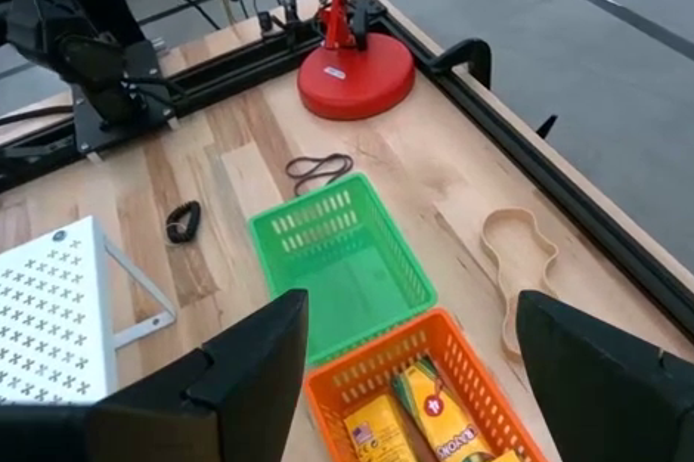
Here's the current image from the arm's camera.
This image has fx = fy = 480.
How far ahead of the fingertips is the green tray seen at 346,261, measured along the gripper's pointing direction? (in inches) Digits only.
12.4

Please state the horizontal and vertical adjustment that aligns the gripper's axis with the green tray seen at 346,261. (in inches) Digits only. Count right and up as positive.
[-1.2, -5.2]

